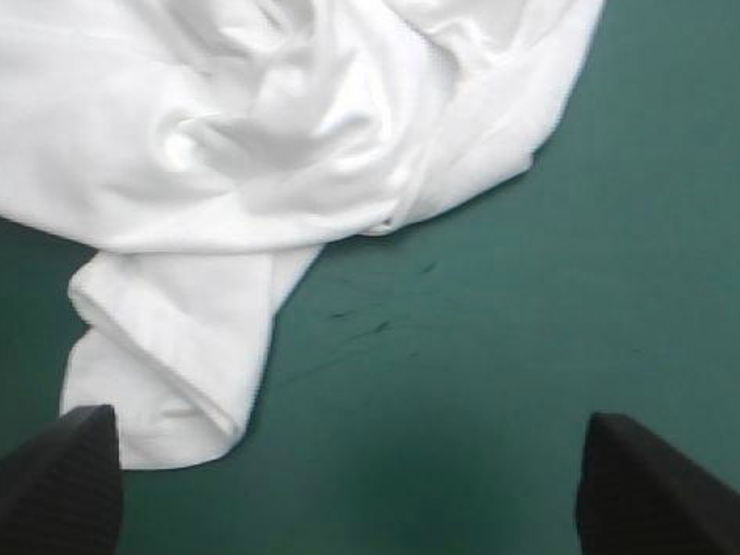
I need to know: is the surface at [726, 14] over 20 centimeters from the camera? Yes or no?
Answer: yes
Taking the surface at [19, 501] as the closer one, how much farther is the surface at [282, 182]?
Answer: 25.7 centimeters
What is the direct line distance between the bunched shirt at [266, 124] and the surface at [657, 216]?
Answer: 17.1 centimeters
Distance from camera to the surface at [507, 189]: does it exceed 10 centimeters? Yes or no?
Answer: yes
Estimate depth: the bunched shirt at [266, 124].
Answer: 32.8 centimeters
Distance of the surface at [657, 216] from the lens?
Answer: 33.4 centimeters
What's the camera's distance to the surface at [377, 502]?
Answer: 31.9 centimeters
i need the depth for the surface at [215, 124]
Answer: 34.4 centimeters
